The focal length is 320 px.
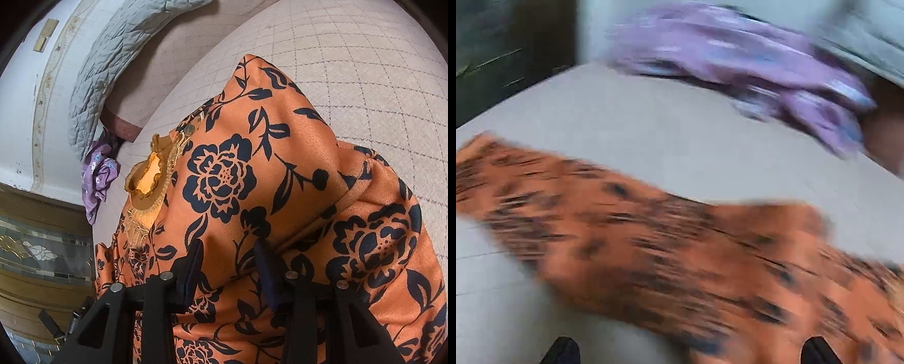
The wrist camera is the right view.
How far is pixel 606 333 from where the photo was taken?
0.172m

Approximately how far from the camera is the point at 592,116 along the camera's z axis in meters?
0.394

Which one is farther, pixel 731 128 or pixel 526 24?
pixel 526 24

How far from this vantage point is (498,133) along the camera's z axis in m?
0.352

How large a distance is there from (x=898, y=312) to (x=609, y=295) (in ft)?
0.761

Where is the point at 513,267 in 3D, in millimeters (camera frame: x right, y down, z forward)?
(-122, 56, 201)

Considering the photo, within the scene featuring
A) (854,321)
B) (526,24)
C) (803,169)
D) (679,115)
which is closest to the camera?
(854,321)

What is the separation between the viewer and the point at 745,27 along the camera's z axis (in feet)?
1.598

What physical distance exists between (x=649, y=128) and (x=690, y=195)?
128 mm

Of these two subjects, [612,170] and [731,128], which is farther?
[731,128]

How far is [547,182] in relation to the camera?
265 mm

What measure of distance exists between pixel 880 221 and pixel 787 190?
12.3 centimetres

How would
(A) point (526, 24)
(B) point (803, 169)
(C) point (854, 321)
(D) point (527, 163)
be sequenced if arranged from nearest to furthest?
(C) point (854, 321), (D) point (527, 163), (B) point (803, 169), (A) point (526, 24)

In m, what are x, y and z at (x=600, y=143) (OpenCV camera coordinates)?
(-0.087, -0.044, 0.343)

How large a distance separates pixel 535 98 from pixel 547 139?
14.0 cm

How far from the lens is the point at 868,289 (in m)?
0.207

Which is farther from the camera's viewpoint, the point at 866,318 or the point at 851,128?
the point at 851,128

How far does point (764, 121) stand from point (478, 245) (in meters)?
0.386

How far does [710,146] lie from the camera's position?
0.363 m

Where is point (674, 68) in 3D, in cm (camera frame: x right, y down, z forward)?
(-1.0, -19.1, 50.9)

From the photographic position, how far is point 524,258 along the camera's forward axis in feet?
0.676

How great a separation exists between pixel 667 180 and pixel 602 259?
0.121 meters

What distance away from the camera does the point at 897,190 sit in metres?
0.390
